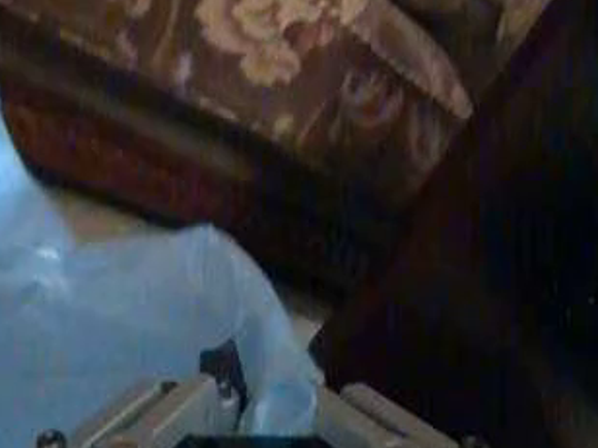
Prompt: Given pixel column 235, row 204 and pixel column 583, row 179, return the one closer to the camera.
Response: pixel column 583, row 179

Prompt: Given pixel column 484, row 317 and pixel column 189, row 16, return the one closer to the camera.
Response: pixel column 484, row 317

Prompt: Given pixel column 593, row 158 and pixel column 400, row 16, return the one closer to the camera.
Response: pixel column 593, row 158

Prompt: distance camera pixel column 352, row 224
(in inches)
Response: approximately 49.4 inches

